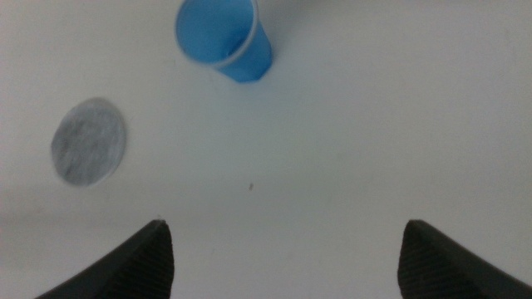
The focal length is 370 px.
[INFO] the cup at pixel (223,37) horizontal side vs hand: left
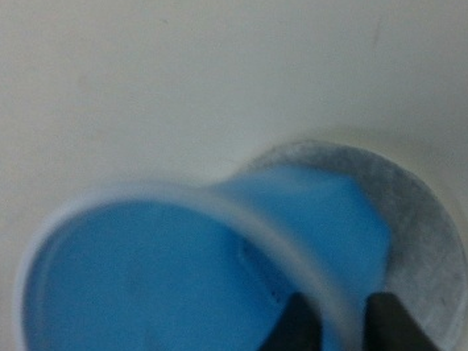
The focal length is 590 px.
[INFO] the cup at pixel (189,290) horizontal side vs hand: left
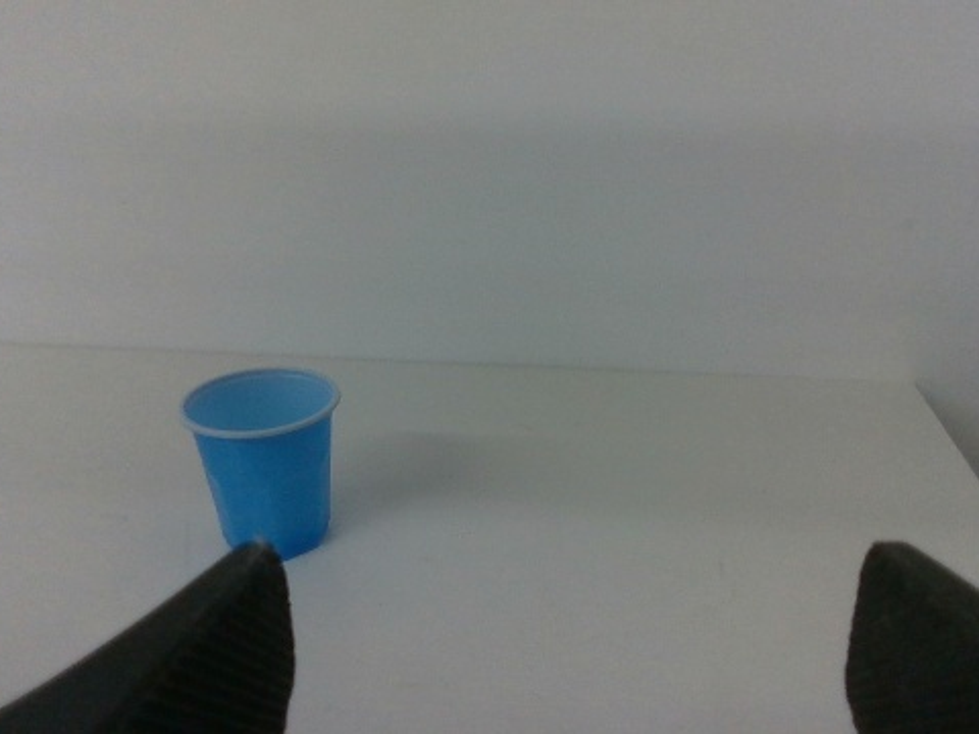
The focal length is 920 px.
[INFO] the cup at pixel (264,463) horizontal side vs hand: left
